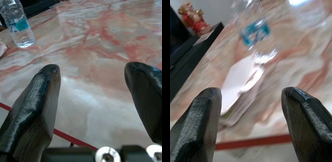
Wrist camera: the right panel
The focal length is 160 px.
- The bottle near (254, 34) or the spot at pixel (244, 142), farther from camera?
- the bottle near (254, 34)
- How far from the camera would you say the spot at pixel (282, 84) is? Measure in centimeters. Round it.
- 23 centimeters
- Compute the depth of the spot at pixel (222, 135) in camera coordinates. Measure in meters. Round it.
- 0.21 meters
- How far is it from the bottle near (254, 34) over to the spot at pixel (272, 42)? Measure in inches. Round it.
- 2 inches
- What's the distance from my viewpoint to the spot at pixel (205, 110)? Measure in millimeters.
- 65 millimeters
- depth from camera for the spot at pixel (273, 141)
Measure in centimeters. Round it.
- 18 centimeters
